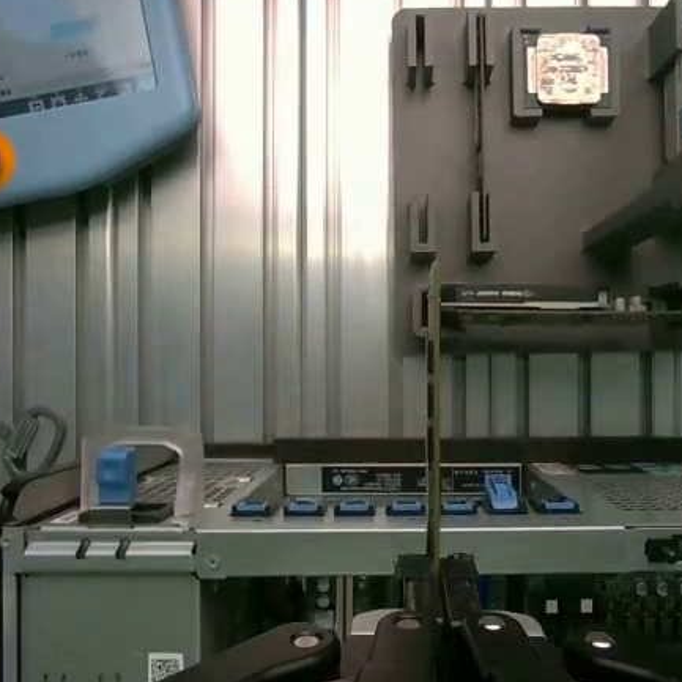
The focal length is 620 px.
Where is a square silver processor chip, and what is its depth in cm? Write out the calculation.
Position in the image: (569, 62)
Opposite edges: (530, 69), (607, 69)
Span in pixels = 607 - 530 = 77 px
Physical span ~ 4.7 cm
Depth = focal length * physical span / span in pixels = 620 * 4.7 / 77 = 37.8 cm
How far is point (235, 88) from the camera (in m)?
0.39
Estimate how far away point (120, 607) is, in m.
0.23
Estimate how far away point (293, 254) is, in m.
0.39
